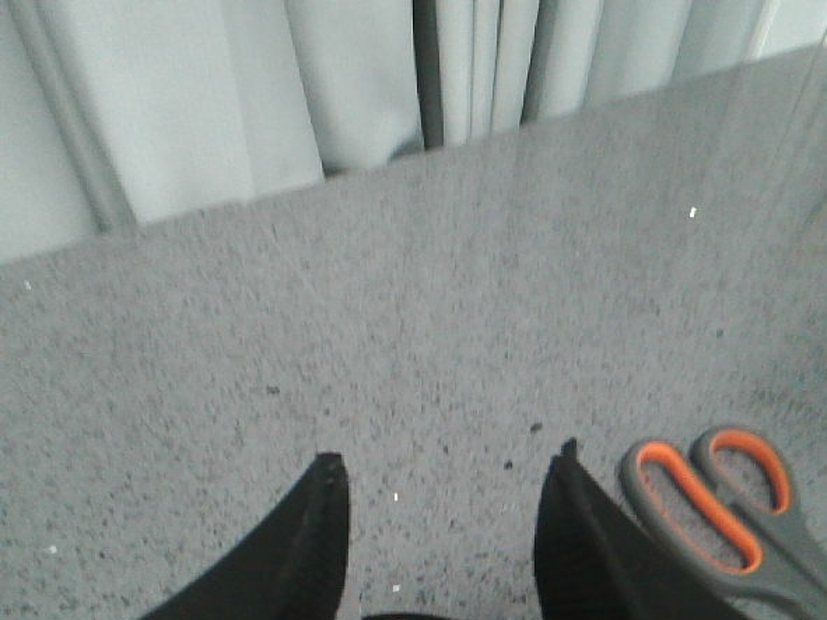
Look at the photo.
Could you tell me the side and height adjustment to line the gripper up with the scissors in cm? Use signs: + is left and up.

[-13.6, -12.3]

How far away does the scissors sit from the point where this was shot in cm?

27.5

